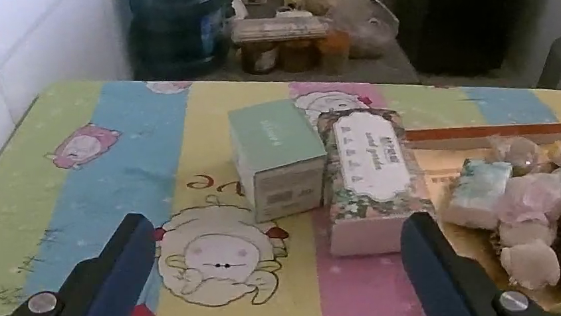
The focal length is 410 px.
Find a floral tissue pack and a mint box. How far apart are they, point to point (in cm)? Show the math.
Floral tissue pack: at (367, 178), depth ≈ 32.5 cm
Mint box: at (278, 155), depth ≈ 33.6 cm
Gap in the image plane ≈ 7.5 cm
Depth gap = 33.6 - 32.5 = 1.1 cm
Straight-line distance = √(gap in the image plane² + depth gap²) = √(7.5² + 1.1²) = 7.6 cm
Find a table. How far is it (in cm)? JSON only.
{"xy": [165, 151], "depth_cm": 43.3}
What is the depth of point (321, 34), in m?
1.070
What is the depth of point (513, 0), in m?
1.846
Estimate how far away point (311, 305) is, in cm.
29.2
